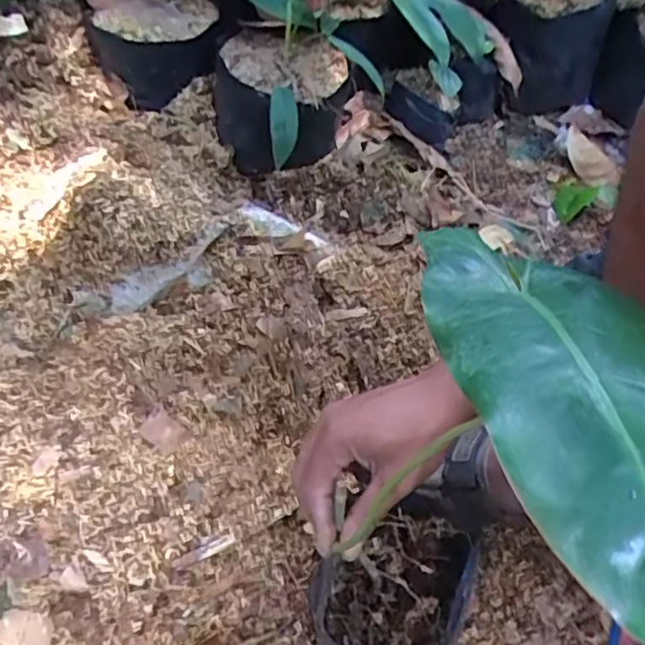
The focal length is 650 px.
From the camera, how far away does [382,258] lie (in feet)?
2.532

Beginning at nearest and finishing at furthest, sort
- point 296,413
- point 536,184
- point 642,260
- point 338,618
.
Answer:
1. point 642,260
2. point 338,618
3. point 296,413
4. point 536,184

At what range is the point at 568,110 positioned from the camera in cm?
100.0

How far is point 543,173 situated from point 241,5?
1.543 ft

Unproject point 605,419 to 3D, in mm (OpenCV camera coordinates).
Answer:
(84, 29, 192)

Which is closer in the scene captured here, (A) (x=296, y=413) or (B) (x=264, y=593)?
(B) (x=264, y=593)

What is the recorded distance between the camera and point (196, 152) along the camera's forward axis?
2.568 ft

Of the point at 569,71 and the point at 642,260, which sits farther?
the point at 569,71

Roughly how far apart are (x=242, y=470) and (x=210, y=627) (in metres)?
0.134

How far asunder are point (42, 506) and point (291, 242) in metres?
0.357

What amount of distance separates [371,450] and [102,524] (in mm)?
258

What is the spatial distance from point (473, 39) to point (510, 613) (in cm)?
69.5

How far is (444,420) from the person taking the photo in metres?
0.454

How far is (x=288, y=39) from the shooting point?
750mm

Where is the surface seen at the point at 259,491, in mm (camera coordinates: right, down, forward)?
(-57, 153, 589)

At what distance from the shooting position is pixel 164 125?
789 mm

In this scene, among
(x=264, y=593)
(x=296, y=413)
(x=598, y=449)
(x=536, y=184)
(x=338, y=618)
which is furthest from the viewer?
(x=536, y=184)

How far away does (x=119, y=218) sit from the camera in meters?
0.596

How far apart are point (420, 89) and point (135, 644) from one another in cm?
73.0

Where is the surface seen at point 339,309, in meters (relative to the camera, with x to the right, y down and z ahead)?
(0.019, -0.014, 0.704)

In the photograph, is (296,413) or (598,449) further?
(296,413)

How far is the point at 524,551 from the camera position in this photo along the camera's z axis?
23.82 inches

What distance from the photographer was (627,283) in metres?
0.334
